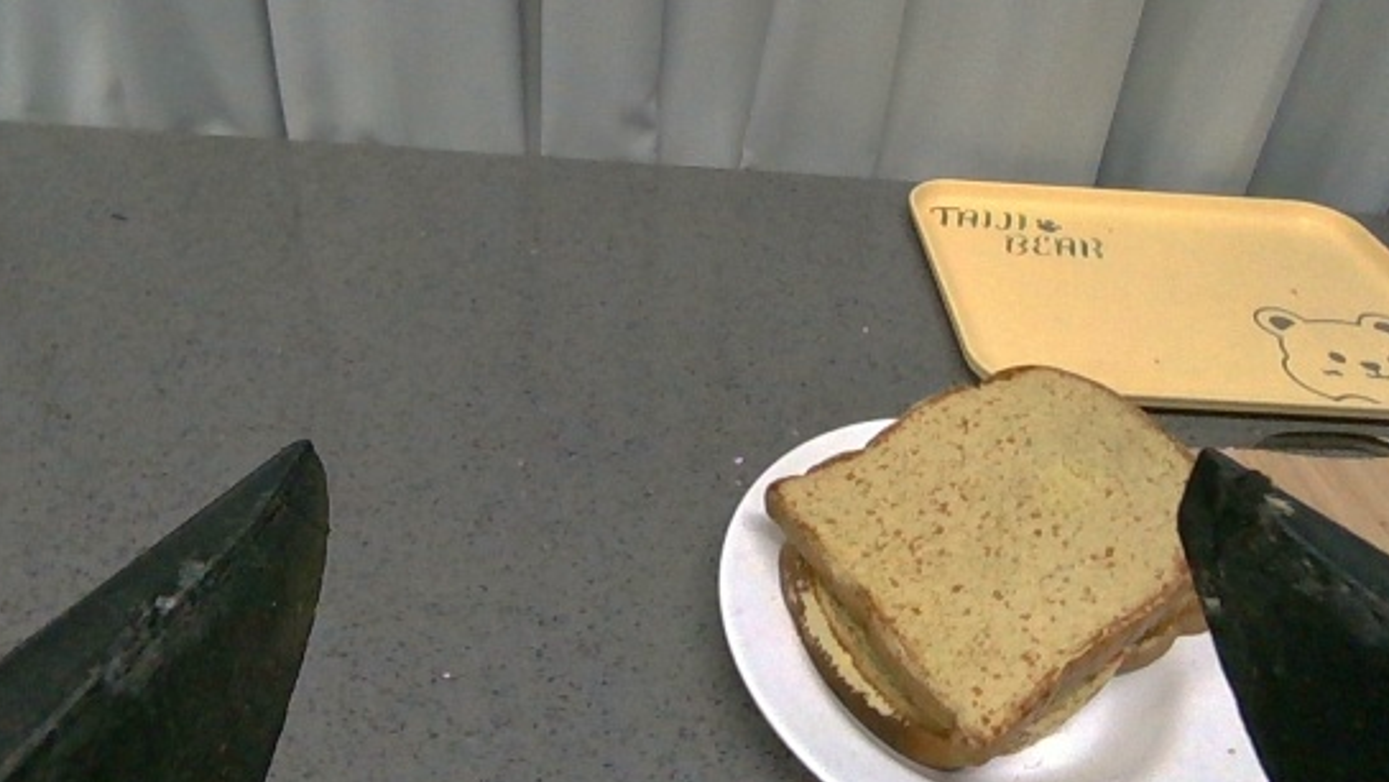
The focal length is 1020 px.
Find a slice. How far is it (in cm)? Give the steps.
Pixel: (991, 548)
Edges: (930, 402), (1089, 693)
Size in the image = sqrt((1089 - 930)^2 + (693 - 402)^2) = 332 px
Actual size ≈ 11.8 cm
Distance = focal length * actual size / size in the image = 1020 * 11.8 / 332 = 36.3 cm
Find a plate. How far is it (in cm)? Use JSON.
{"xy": [1150, 778], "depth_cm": 33.8}
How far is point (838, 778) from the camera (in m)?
0.32
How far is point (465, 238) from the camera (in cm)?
64.6
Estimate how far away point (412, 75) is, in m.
0.71
